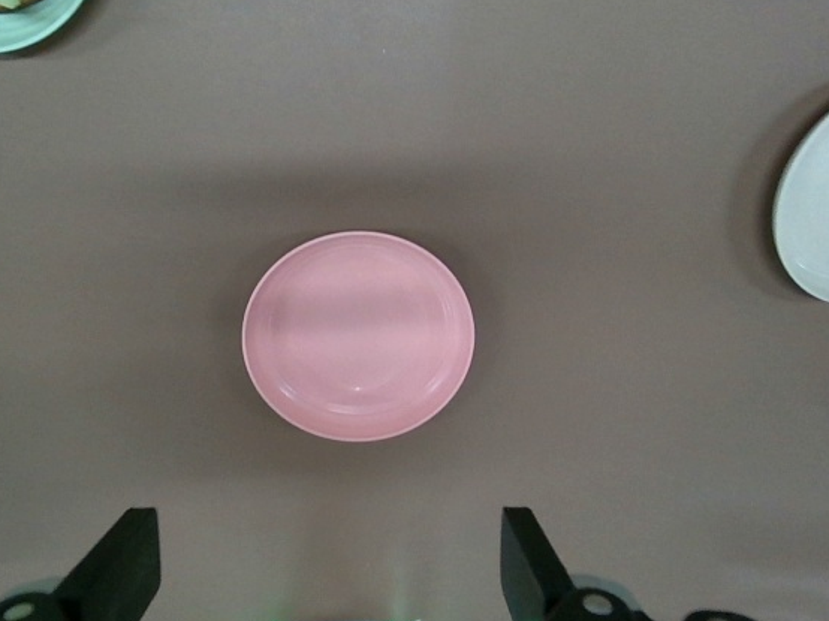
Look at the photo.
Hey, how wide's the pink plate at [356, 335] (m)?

0.198 meters.

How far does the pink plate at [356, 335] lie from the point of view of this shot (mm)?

517 millimeters.

